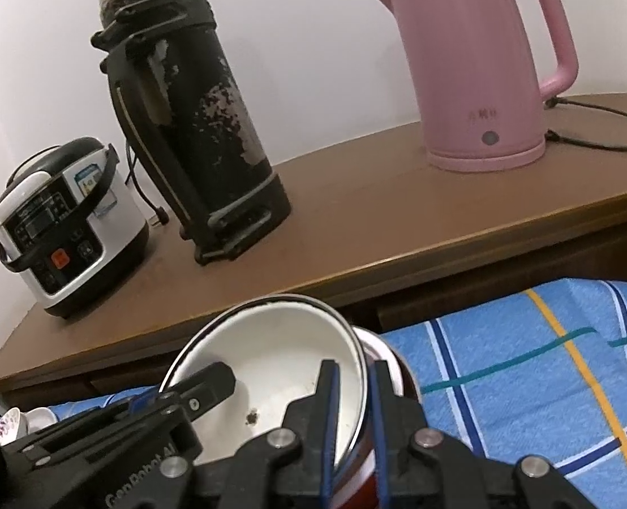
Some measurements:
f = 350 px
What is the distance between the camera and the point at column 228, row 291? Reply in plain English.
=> The camera sees the point at column 228, row 291 at a depth of 28.9 cm.
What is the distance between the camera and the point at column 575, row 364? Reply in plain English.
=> The camera sees the point at column 575, row 364 at a depth of 15.7 cm.
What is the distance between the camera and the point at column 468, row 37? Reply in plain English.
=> The camera sees the point at column 468, row 37 at a depth of 25.4 cm.
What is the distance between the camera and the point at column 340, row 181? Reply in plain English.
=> The camera sees the point at column 340, row 181 at a depth of 41.7 cm.
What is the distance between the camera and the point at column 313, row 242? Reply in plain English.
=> The camera sees the point at column 313, row 242 at a depth of 30.7 cm.
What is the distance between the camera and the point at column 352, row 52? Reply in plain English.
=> The camera sees the point at column 352, row 52 at a depth of 51.3 cm.
